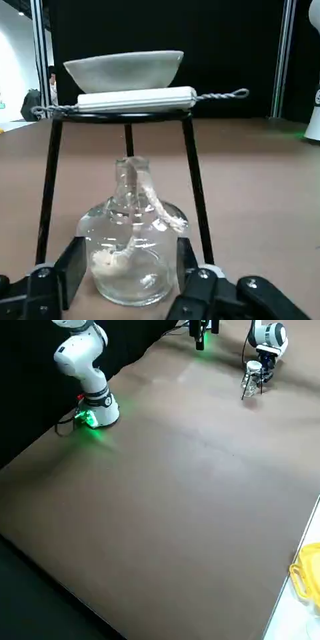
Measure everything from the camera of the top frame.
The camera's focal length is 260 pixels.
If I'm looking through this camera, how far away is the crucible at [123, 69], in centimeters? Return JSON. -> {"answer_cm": 11.7}
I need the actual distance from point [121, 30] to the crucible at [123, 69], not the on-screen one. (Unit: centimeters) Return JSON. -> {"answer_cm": 122.0}
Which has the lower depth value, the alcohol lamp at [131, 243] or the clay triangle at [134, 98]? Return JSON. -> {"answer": "clay triangle"}
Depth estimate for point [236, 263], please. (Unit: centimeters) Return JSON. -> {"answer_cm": 21.3}
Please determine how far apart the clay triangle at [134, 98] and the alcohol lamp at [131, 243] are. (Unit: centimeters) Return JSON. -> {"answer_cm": 8.5}
